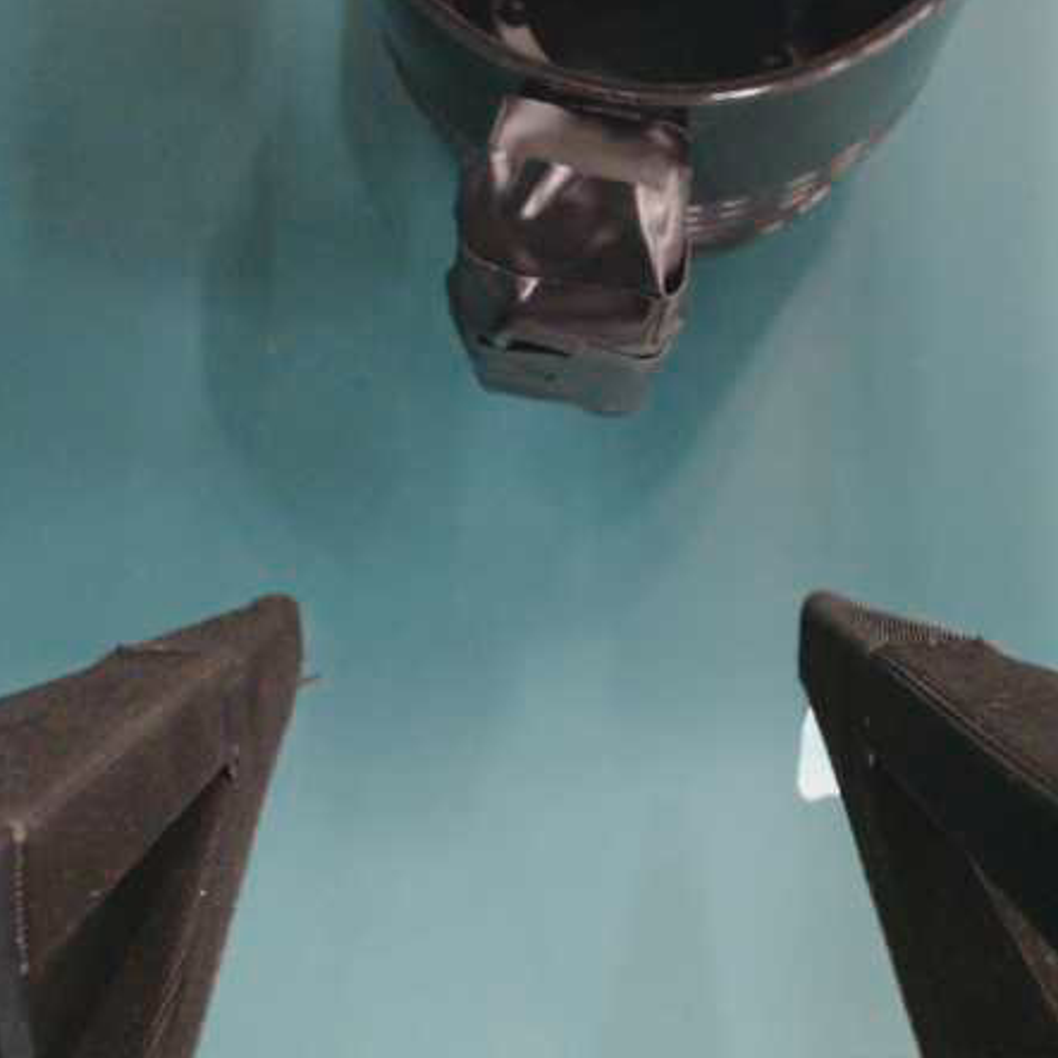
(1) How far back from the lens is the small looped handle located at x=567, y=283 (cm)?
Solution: Looks like 13.9 cm.
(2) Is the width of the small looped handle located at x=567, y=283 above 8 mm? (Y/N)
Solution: Y
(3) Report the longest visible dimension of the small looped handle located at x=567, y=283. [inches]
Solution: It comes to about 1.2 in.
